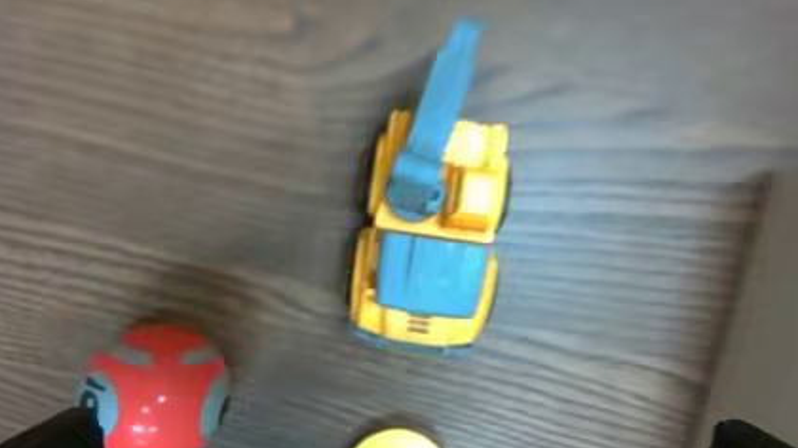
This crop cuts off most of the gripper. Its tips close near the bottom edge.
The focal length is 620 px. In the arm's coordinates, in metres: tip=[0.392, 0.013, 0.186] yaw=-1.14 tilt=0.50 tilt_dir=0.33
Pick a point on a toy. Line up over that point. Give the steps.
Toy: pixel (426, 264)
Spot straight below the gripper: (386, 323)
Error right in the image: about 0.013 m
Error up in the image: about 0.024 m
Image right, in the arm's axes = (cos(yaw), sin(yaw)) = (cos(-1.14), sin(-1.14)) = (0.418, -0.909)
Image up, in the arm's axes = (-sin(yaw), cos(yaw)) = (0.909, 0.418)
Move = error right * image right + error up * image up = 0.013 * (0.418, -0.909) + 0.024 * (0.909, 0.418) = (0.027, -0.002) m
New position = tip + move = (0.392, 0.013) + (0.027, -0.002) = (0.419, 0.011) m
Distance to move = sqrt(0.027^2 + (-0.002)^2) = 0.027 m
Lined up before the move (within 0.02 m)? 0.027 >= 0.02, so no
